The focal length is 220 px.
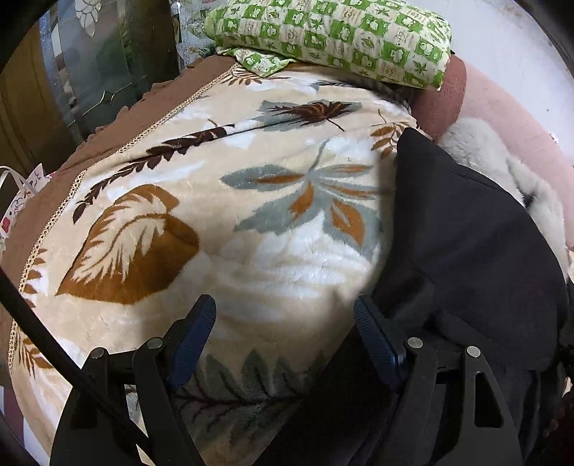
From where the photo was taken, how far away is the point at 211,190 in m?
0.188

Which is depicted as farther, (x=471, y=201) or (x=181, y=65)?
(x=181, y=65)

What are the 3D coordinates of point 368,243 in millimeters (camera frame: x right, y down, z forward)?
(69, 3, 174)

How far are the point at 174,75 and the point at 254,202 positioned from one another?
794mm

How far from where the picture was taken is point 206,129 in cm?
23.7

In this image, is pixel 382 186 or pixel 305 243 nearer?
pixel 305 243

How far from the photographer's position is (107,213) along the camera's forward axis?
0.474ft

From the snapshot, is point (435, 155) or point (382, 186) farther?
point (382, 186)

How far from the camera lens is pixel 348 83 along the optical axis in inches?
13.62

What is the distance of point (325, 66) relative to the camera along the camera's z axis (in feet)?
1.094

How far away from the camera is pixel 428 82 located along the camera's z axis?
0.235 m

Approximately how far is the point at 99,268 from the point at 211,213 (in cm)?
10.9

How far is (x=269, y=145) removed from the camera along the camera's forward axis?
0.780ft

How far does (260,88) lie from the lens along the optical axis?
321mm

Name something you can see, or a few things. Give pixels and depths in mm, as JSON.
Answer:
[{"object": "leaf-print blanket", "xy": [215, 201], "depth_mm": 182}]

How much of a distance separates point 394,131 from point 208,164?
26.7 cm

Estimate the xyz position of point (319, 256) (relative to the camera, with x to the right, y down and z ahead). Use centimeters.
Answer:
(2.5, 1.2, 16.1)

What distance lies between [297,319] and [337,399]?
0.183 feet
